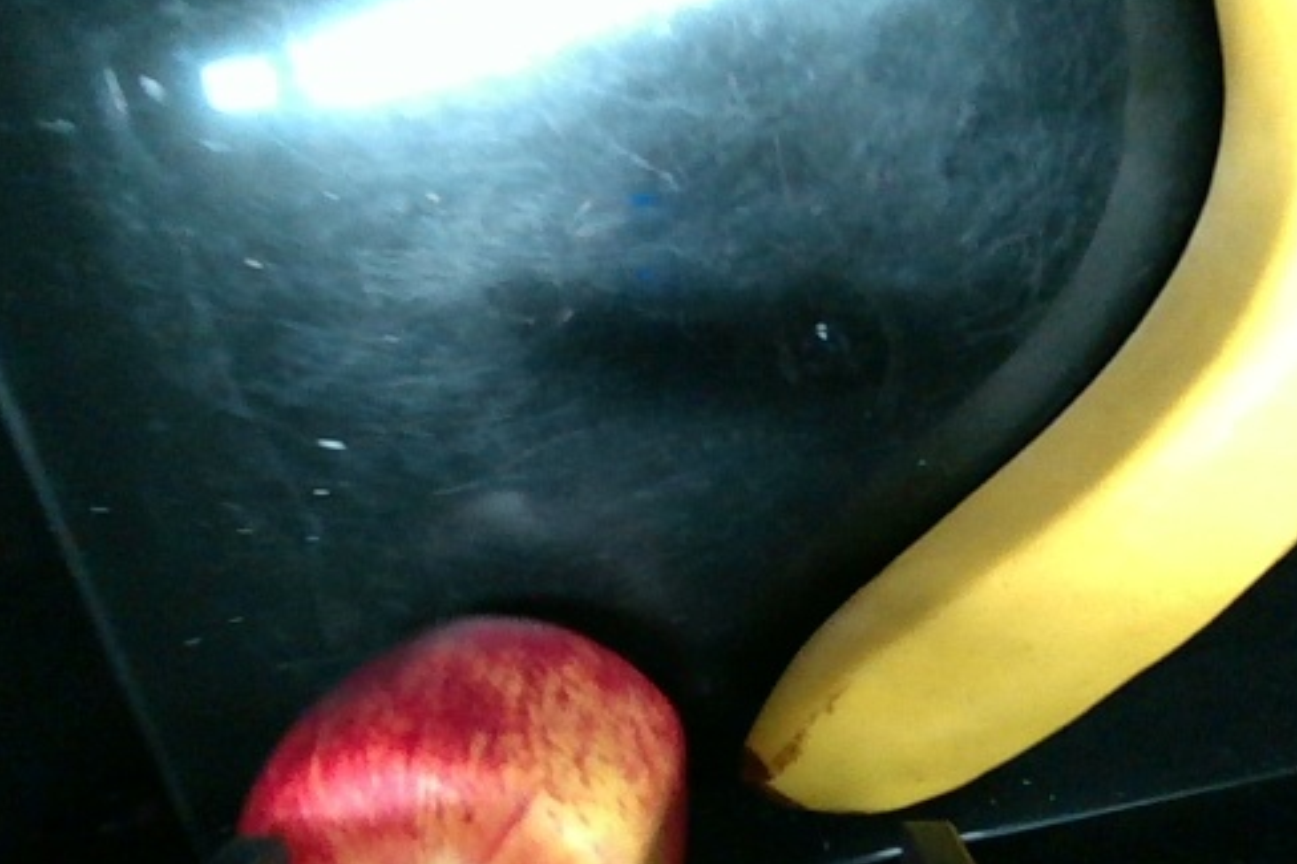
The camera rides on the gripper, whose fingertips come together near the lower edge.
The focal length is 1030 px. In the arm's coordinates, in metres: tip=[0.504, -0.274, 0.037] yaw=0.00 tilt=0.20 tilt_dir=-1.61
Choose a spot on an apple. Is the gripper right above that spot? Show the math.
Apple: at (474, 849)
Spot straight below the gripper: (602, 850)
Offset right in the picture ≈ -0.016 m
Offset up in the picture ≈ 0.013 m
Picture right, in the arm's axes = (cos(yaw), sin(yaw)) = (cos(0.00), sin(0.00)) = (1.000, 0.000)
Picture up, in the arm's axes = (-sin(yaw), cos(yaw)) = (0.000, 1.000)
Move = offset right × picture right + offset up × picture up = -0.016 × (1.000, 0.000) + 0.013 × (0.000, 1.000) = (-0.016, 0.013) m
Target = tip + move = (0.504, -0.274) + (-0.016, 0.013) = (0.488, -0.261) m
Distance to move = √((-0.016)² + 0.013²) = 0.021 m
Lined up (within 0.02 m)? 0.021 ≥ 0.02, so no
